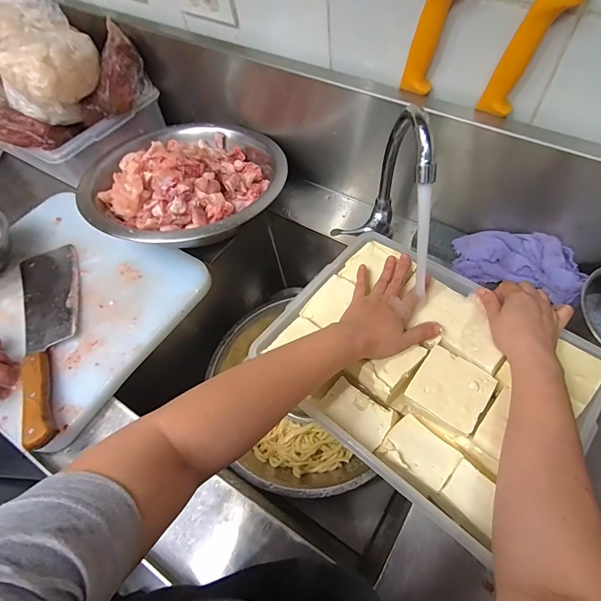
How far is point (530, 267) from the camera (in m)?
0.50
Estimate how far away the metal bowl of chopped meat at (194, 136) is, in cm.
59.3
